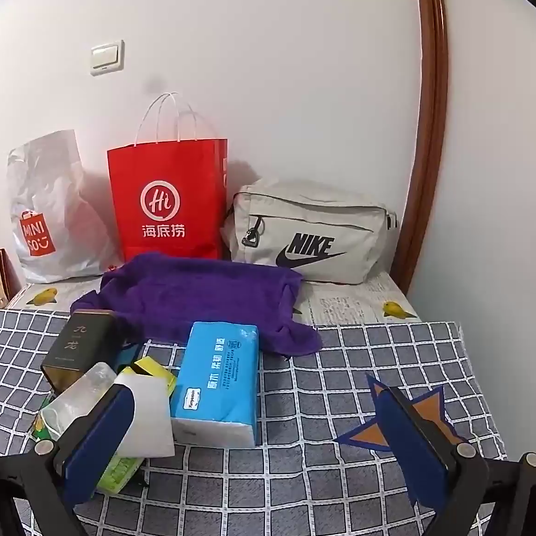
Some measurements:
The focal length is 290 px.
the grey checked cloth seen at x=296, y=500 depth from viewpoint - 230 mm
required jaw opening for the blue plastic-wrapped tissue pack seen at x=217, y=384 - 88 mm
camera range to the blue plastic-wrapped tissue pack seen at x=217, y=384 - 292 mm
the purple towel seen at x=199, y=296 to the pale pouch seen at x=314, y=231 straight line - 259 mm
the pale pouch seen at x=314, y=231 depth - 548 mm
distance camera to the purple towel seen at x=199, y=296 - 522 mm
